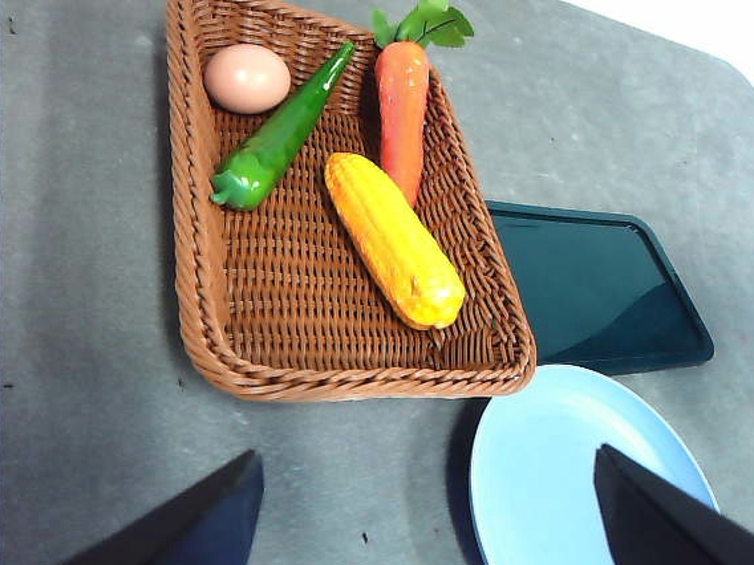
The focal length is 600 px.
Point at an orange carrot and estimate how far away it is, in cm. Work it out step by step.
Location: (404, 101)
Edge pixels: (381, 124), (424, 124)
Span in pixels = 424 - 381 = 43 px
True span: about 3.1 cm
Depth = focal length * true span / span in pixels = 600 * 3.1 / 43 = 43.3 cm
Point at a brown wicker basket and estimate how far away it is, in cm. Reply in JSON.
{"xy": [355, 385], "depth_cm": 28.7}
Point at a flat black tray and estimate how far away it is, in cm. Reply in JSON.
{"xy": [594, 285], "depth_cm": 53.0}
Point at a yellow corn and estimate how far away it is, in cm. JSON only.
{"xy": [394, 240], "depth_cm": 36.8}
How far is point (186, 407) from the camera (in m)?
0.311
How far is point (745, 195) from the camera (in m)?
0.795
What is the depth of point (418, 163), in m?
0.433
